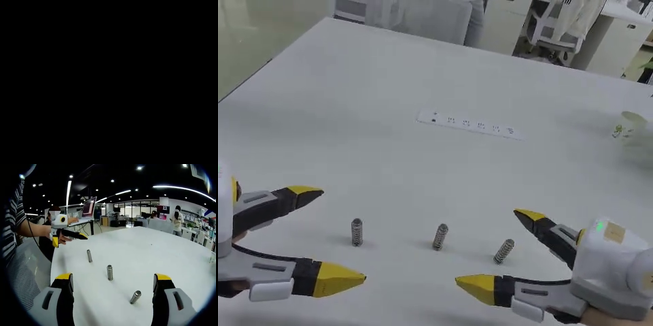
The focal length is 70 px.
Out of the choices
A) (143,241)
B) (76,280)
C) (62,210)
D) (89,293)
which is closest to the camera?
(89,293)

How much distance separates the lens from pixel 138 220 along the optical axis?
446.6 centimetres

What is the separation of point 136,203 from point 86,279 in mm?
6088

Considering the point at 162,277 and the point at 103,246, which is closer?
the point at 162,277

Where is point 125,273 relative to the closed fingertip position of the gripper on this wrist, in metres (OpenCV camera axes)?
(0.050, 0.041, 0.108)

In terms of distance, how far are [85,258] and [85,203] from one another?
0.801m

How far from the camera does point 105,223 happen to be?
5.102 metres

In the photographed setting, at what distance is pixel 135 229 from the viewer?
0.913 meters

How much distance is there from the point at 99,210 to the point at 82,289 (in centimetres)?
575.2

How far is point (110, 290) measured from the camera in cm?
17.2

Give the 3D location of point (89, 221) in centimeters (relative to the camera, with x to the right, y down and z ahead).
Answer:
(-20.6, -22.2, 65.2)

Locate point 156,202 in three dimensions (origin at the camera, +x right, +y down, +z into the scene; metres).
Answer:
(3.296, -3.030, 3.777)

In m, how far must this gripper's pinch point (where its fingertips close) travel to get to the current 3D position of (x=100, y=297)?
0.089

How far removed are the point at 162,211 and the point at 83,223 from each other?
376.4 centimetres

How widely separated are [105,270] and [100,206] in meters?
5.748

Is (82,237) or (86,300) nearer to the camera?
(86,300)

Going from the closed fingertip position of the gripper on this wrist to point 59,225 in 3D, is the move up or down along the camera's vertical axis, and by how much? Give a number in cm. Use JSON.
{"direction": "up", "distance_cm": 14.4}

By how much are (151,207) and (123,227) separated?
2724 mm

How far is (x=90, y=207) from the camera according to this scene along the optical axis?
69.1 centimetres

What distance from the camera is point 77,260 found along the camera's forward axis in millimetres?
311

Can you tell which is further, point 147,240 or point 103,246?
point 147,240

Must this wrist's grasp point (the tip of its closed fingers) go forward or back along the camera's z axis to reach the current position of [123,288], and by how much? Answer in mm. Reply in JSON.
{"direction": "forward", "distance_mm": 49}

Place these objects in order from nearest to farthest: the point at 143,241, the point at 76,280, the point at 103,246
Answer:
the point at 76,280 < the point at 103,246 < the point at 143,241

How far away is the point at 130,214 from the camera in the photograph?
5247 millimetres

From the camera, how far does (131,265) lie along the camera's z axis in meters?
0.268

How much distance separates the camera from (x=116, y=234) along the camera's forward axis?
2.290 ft

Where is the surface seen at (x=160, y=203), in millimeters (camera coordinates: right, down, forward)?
(3304, -2661, 3299)
